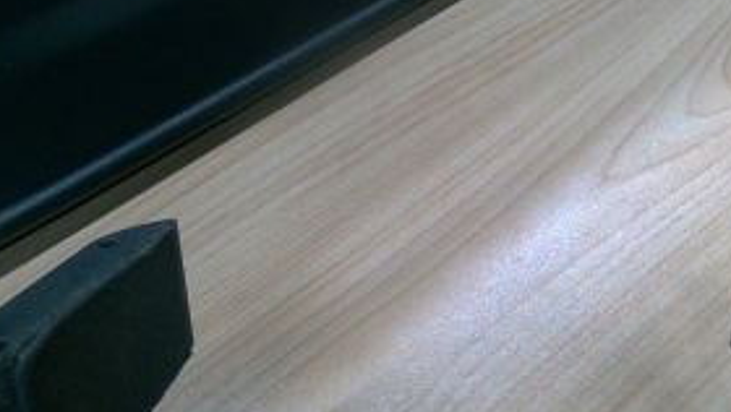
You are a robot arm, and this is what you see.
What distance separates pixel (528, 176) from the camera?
Roughly 6.4 inches.
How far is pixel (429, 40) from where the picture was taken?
I'd estimate 8.1 inches.
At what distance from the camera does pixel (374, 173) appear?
Pixel (374, 173) sits about 6.8 inches away.
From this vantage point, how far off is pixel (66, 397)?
2.6 inches from the camera.
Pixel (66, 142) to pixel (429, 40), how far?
About 5.0 inches.
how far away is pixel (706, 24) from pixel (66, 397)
Around 8.2 inches.
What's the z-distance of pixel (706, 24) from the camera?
Around 7.3 inches.
